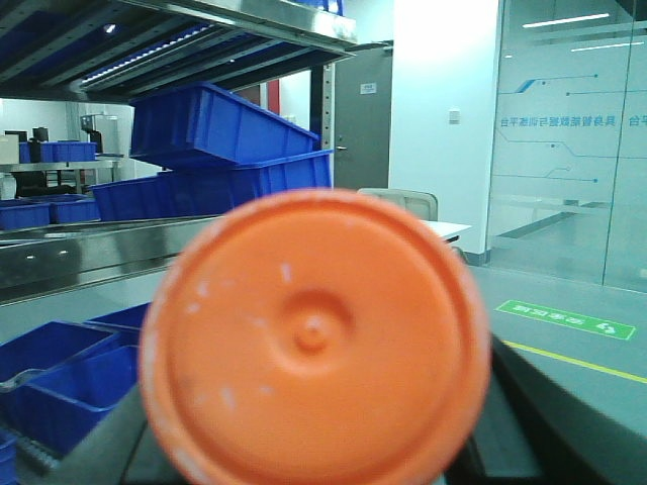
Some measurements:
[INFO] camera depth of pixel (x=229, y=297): 3.2 inches.
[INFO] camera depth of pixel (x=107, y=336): 73.9 inches.
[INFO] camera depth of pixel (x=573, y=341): 130.7 inches.
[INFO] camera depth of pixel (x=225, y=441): 2.9 inches.
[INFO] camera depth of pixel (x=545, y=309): 155.1 inches.
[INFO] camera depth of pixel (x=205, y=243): 3.3 inches.
